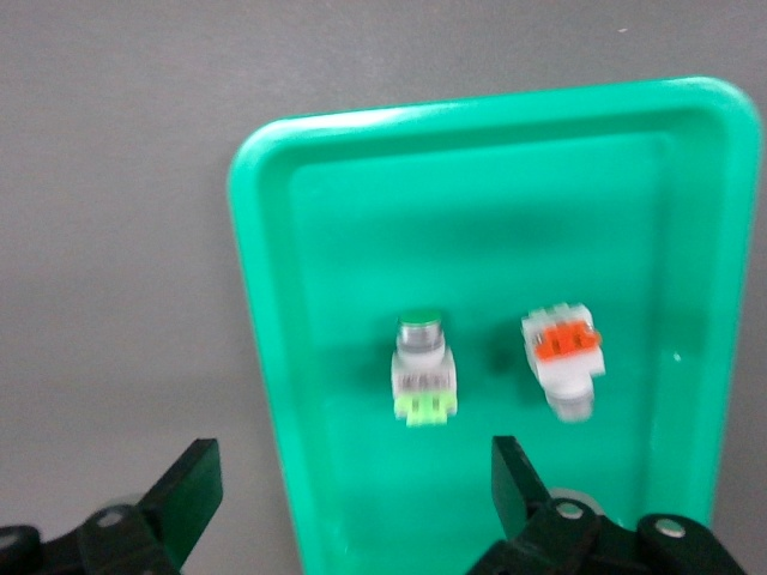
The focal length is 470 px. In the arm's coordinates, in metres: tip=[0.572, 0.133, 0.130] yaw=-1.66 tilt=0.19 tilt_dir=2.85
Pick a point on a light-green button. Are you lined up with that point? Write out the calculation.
Light-green button: at (422, 374)
Where the gripper would land: (378, 337)
Gap right in the picture ≈ 0.027 m
Gap up in the picture ≈ -0.013 m
Picture right, in the arm's axes = (cos(yaw), sin(yaw)) = (cos(-1.66), sin(-1.66)) = (-0.089, -0.996)
Picture up, in the arm's axes = (-sin(yaw), cos(yaw)) = (0.996, -0.089)
Move = gap right * picture right + gap up * picture up = 0.027 * (-0.089, -0.996) + (-0.013) * (0.996, -0.089) = (-0.015, -0.026) m
Target = tip + move = (0.572, 0.133) + (-0.015, -0.026) = (0.557, 0.107) m
Distance to move = sqrt((-0.015)^2 + (-0.026)^2) = 0.030 m
Lined up (within 0.02 m)? 0.030 >= 0.02, so no
